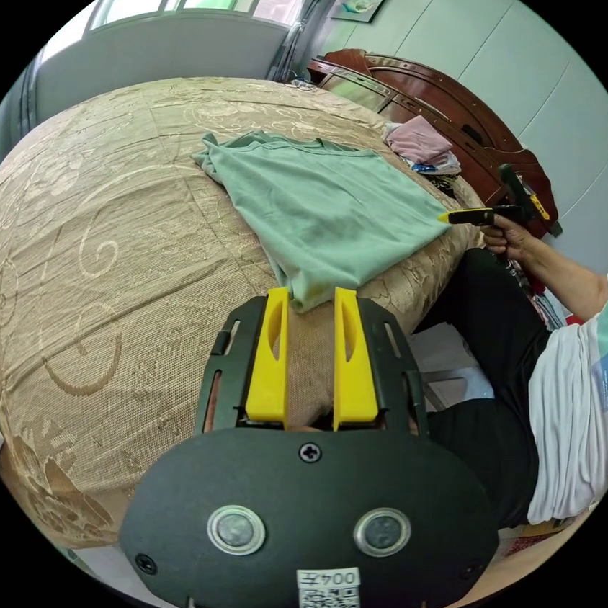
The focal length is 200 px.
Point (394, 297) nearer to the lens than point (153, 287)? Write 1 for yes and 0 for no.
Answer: 0
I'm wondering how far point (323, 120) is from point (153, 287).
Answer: Roughly 98.1 cm
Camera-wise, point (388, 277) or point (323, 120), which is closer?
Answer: Point (388, 277)
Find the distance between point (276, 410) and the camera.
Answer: Roughly 6.4 cm
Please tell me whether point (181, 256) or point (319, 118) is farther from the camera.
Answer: Point (319, 118)
